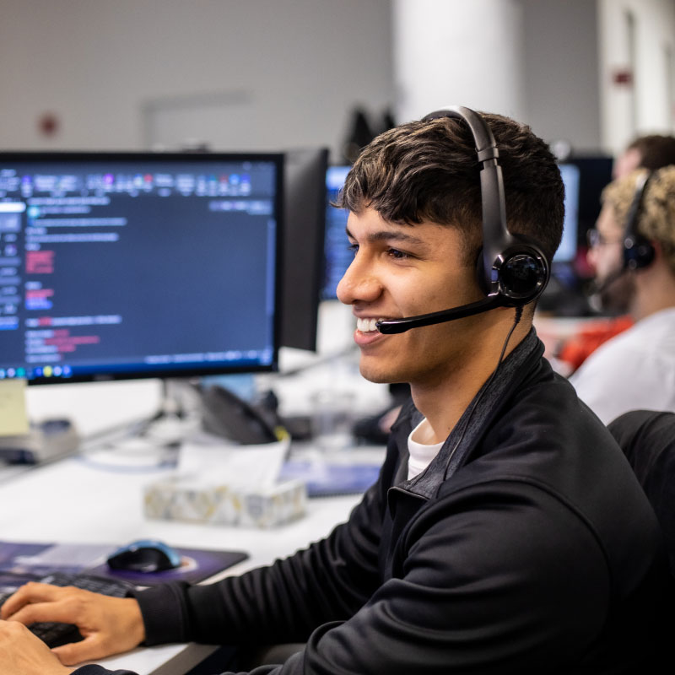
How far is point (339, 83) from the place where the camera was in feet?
21.2

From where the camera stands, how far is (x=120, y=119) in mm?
7215

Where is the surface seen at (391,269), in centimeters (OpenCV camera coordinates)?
(5, -7, 85)

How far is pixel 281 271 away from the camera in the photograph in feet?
4.84

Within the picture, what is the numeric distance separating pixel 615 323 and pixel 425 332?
229 centimetres

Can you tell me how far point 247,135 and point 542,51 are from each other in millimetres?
2389

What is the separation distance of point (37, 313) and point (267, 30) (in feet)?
18.8

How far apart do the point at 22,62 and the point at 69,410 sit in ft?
18.9

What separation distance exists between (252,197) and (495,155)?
2.37ft

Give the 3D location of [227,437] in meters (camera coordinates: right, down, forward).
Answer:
(-0.21, 0.19, 1.64)

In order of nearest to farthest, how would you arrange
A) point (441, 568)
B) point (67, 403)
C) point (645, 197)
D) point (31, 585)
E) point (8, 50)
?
point (441, 568) → point (31, 585) → point (645, 197) → point (67, 403) → point (8, 50)

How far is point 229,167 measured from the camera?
1437mm

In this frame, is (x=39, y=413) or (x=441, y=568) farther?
(x=39, y=413)

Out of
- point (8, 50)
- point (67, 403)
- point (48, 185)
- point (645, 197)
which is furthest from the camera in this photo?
point (8, 50)

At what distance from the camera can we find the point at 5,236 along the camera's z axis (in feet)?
4.31

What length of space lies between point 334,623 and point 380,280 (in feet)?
1.07

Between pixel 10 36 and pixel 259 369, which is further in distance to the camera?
pixel 10 36

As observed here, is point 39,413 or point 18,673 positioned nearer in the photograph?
point 18,673

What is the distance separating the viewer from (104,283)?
4.54 feet

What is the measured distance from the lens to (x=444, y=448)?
0.82 metres

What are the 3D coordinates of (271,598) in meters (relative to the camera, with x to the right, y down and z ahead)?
(-0.08, 0.31, 1.04)

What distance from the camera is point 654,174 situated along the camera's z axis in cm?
179

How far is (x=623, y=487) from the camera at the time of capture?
73 cm
